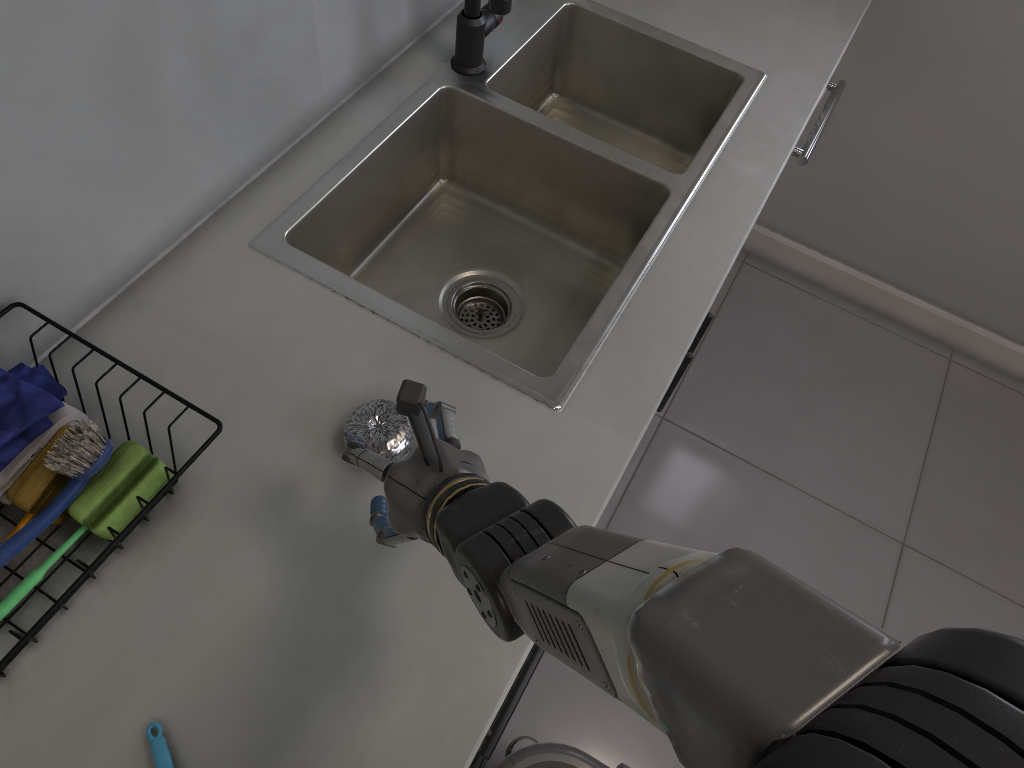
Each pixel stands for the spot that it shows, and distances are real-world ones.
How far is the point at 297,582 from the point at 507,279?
23.56 inches

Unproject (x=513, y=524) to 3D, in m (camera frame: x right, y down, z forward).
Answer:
(0.001, 0.083, 0.429)

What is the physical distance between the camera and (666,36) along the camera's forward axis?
1.20 metres

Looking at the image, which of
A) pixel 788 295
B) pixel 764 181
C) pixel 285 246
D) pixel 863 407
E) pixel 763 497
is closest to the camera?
pixel 285 246

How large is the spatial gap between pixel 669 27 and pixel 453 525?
1066mm

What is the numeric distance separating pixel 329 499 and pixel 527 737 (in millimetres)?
759

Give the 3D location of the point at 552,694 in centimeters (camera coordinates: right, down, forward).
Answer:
(7.8, 59.5, 139.8)

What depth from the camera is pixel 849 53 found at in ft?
5.19

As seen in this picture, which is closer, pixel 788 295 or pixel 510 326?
pixel 510 326

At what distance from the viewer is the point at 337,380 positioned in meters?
0.79

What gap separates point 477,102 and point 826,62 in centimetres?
60.7

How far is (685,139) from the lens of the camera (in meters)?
1.30

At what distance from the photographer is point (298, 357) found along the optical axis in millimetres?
795

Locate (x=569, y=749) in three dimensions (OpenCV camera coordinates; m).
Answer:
(0.089, 0.567, 1.132)

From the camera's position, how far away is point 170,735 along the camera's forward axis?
0.59 metres

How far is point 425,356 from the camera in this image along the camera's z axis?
0.81 metres

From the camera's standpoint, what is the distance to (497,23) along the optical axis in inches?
42.51

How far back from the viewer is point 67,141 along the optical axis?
66.5 cm

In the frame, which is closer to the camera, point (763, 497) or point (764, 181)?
point (764, 181)

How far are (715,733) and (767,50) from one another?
1248 mm

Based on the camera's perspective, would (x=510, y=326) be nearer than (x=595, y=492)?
No

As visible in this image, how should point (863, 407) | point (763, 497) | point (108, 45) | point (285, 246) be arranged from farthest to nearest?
point (863, 407), point (763, 497), point (285, 246), point (108, 45)

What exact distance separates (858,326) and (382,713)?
1781mm
